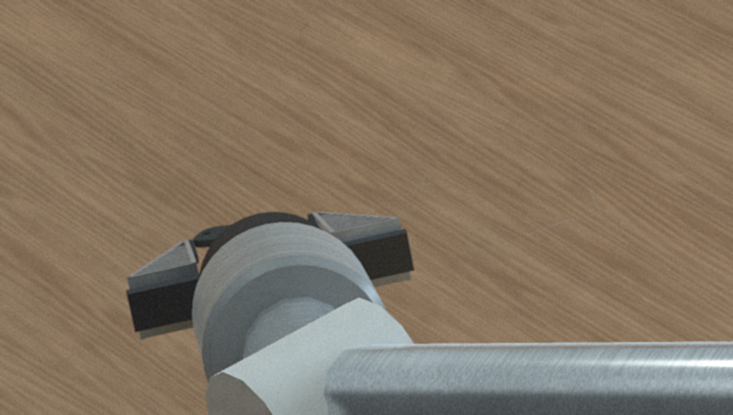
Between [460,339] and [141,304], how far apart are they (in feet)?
1.772

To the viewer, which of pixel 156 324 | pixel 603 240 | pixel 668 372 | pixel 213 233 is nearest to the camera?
pixel 668 372

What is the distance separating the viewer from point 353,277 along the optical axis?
92.7cm

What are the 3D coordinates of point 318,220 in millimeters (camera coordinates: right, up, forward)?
(-21, -6, 1093)

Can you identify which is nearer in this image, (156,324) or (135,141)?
(156,324)

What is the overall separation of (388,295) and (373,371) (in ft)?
2.445

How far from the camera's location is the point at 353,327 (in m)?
0.852

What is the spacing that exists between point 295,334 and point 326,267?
72 millimetres

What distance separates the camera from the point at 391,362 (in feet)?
2.701

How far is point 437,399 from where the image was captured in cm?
80.2

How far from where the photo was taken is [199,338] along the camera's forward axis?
94.3 centimetres

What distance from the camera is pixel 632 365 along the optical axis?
2.495ft

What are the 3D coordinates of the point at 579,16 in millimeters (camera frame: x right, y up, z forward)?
(153, 136, 1783)

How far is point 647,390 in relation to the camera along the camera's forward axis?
75.1 cm

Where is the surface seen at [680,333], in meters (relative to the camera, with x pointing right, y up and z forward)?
(0.196, -0.078, 1.553)

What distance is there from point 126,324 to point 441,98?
30.1cm

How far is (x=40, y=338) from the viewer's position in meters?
1.533

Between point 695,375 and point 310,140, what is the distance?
37.29 inches

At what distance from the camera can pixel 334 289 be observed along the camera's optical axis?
92.6cm

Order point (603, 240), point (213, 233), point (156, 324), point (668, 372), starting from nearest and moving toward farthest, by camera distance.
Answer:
point (668, 372) < point (156, 324) < point (213, 233) < point (603, 240)

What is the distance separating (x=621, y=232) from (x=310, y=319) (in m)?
0.749
